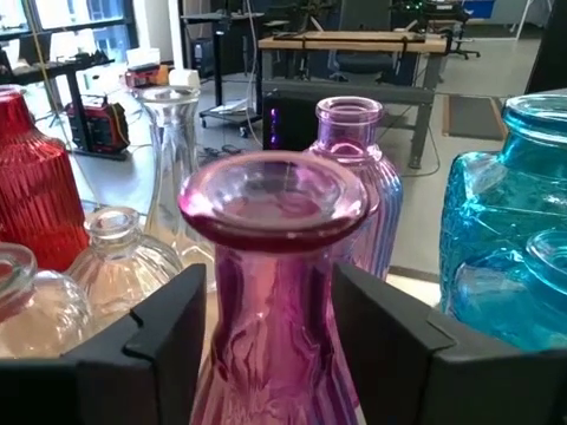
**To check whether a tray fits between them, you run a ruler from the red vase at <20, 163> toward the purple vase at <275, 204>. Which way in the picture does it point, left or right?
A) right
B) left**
A) right

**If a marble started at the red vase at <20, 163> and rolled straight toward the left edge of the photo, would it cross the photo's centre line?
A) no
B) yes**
A) no

